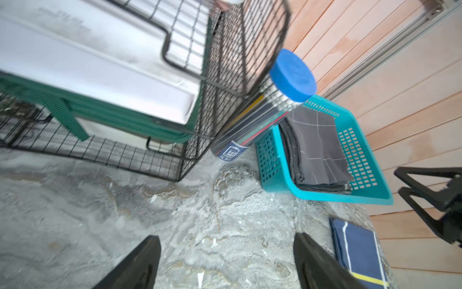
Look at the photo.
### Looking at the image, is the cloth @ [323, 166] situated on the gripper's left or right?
Right.

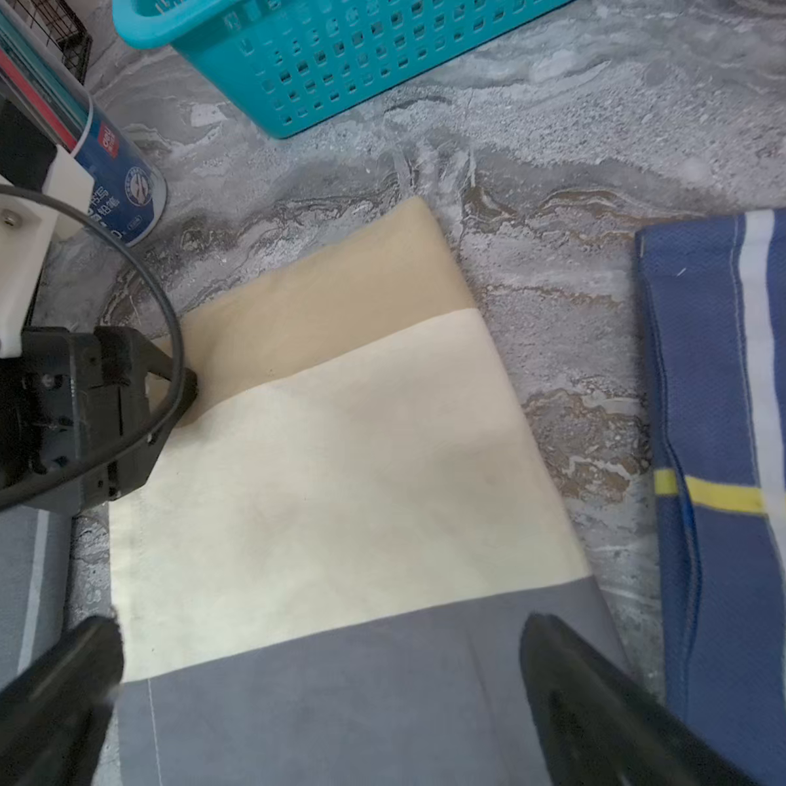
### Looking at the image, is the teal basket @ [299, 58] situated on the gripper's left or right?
Left.

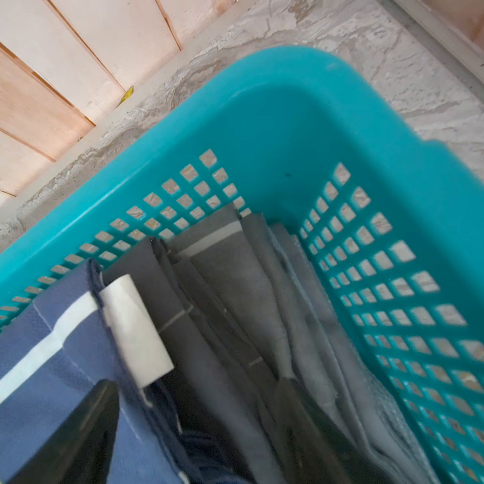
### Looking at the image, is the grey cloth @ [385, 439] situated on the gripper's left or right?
Right.

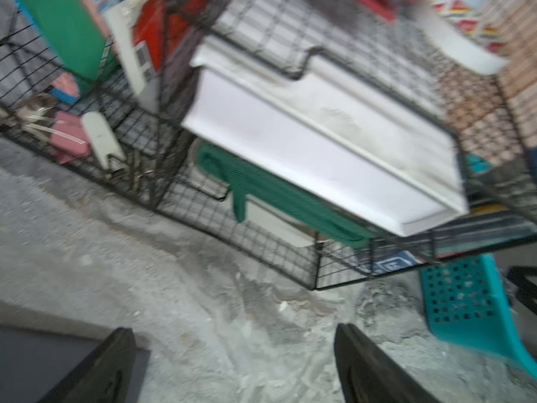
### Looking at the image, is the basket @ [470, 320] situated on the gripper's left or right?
Right.

